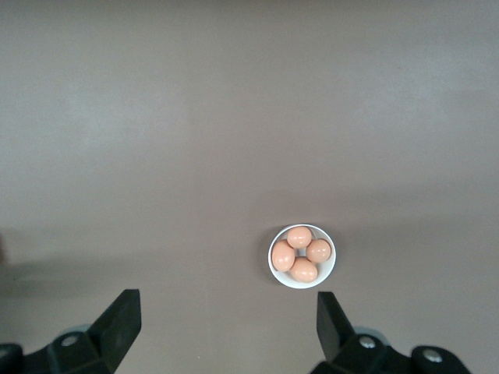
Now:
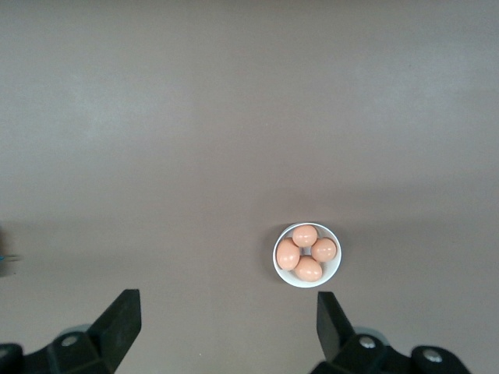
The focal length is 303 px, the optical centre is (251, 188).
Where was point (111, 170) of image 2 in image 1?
[108, 176]
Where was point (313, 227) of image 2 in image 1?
[307, 228]
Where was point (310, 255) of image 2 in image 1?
[305, 257]
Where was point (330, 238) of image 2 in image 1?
[325, 239]
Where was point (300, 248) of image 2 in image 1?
[295, 250]
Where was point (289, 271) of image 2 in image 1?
[285, 272]
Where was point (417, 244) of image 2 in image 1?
[411, 243]
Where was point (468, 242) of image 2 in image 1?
[462, 241]
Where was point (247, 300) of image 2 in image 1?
[244, 302]
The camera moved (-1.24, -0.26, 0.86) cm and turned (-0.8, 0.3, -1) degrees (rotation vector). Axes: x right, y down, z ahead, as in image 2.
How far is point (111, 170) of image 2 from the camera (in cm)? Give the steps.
Same point in image 1: (108, 176)
Lens distortion: small
Corrected for the turn = (108, 176) rotated by (0.8, -0.3, 1) degrees = (106, 169)
Disparity in x = 106 - 111 = -5 px, too small to triangulate
Depth ≈ 53.8 cm
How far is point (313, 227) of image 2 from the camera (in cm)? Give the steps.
Same point in image 1: (307, 228)
Lens distortion: small
Corrected for the turn = (307, 228) rotated by (0.8, -0.3, 1) degrees = (305, 225)
Disparity in x = 305 - 313 = -8 px, too small to triangulate
Depth ≈ 52.3 cm
